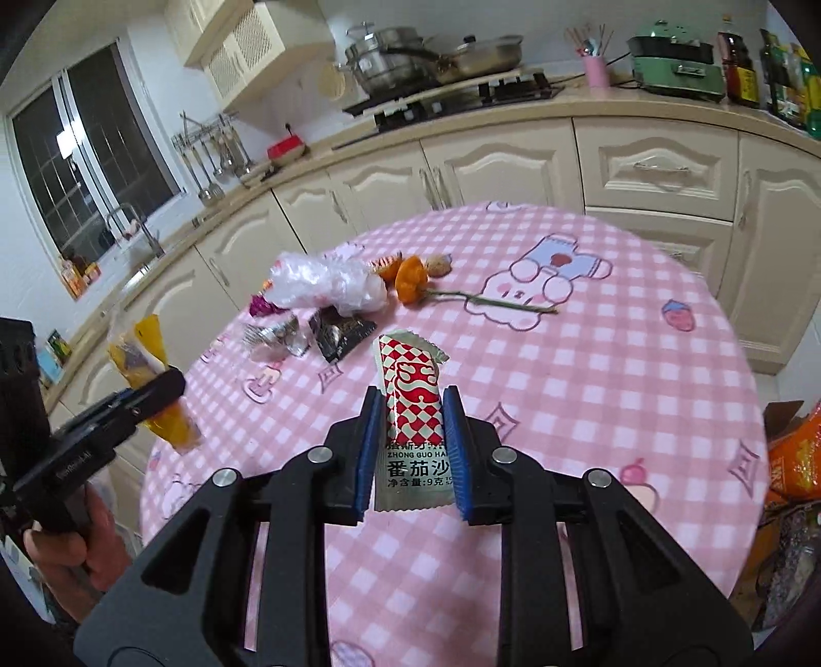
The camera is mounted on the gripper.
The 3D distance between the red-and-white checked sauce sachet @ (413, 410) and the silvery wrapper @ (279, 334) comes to 214 mm.
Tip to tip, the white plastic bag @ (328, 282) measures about 108 mm.
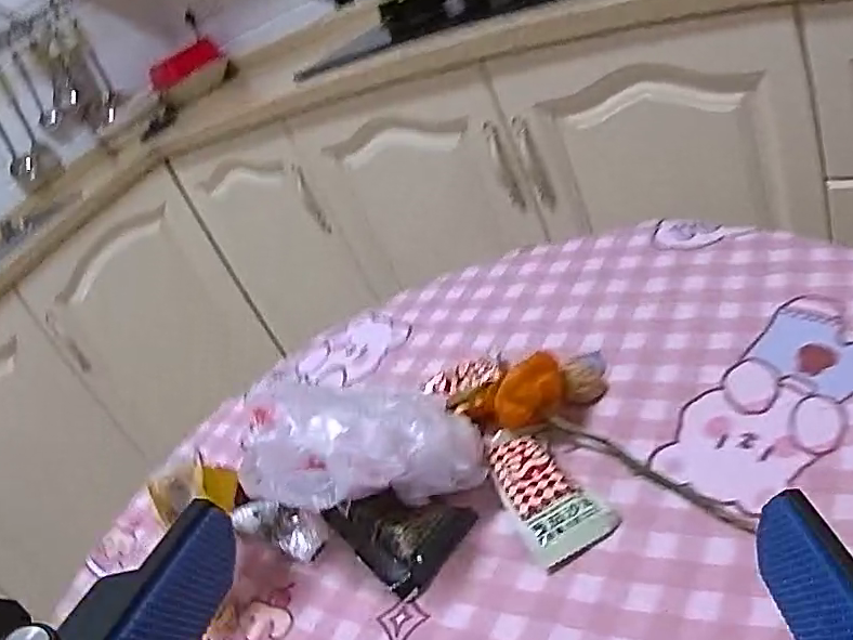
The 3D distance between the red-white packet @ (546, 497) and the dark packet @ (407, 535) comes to 63 mm.
